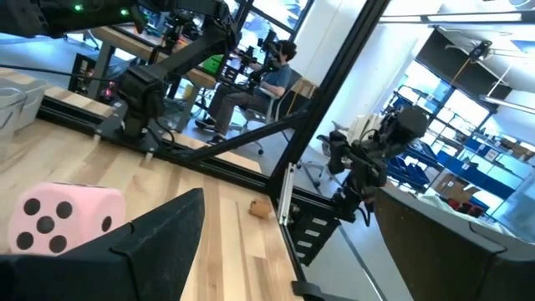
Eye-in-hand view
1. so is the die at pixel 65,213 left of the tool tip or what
Yes
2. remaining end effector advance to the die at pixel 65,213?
Around 13.4 cm
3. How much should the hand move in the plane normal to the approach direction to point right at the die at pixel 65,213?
Left by 21.5 cm / down by 9.3 cm
